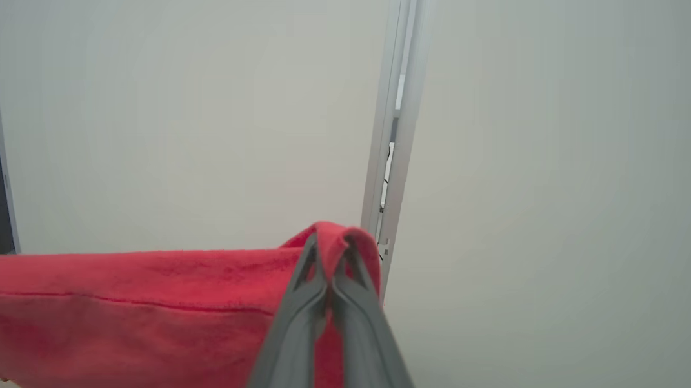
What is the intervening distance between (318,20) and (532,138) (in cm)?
43.9

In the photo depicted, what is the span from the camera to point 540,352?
640mm

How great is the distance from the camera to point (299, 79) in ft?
2.020

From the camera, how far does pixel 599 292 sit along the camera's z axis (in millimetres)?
592

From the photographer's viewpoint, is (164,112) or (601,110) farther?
(164,112)

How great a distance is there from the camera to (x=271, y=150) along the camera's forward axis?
0.654m

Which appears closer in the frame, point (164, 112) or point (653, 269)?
point (653, 269)

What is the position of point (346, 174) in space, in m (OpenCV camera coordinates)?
(0.002, -0.038, 0.641)

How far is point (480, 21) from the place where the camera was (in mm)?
541

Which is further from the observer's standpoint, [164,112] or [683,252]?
[164,112]

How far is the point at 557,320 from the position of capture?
621 millimetres

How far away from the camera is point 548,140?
22.10 inches

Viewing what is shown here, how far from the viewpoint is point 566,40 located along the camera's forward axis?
52.2 centimetres

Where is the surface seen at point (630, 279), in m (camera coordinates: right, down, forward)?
(0.498, 0.150, 0.575)

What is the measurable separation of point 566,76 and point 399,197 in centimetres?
34.4

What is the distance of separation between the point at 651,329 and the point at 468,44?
604mm

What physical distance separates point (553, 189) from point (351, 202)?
361mm
